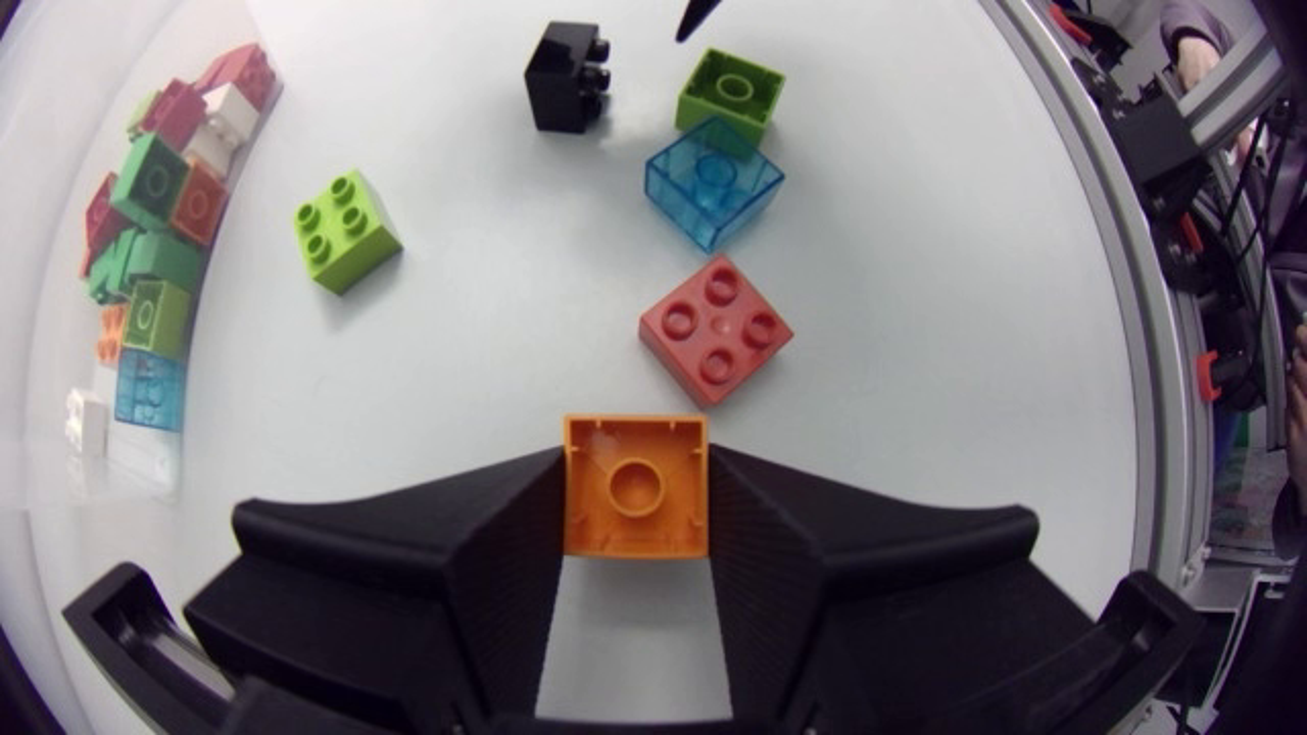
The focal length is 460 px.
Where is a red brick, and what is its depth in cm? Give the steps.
Pixel: (715, 329)
Opposite edges: (676, 287), (750, 375)
Size in the image = √((750 - 676)² + (375 - 287)²) = 115 px
Physical size ≈ 3.1 cm
Distance = focal length · physical size / size in the image = 460 · 3.1 / 115 = 12.4 cm
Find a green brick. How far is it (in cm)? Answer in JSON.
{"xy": [734, 94], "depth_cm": 15.3}
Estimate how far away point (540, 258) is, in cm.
14.9
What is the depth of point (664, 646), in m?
0.117
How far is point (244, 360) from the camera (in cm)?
13.7
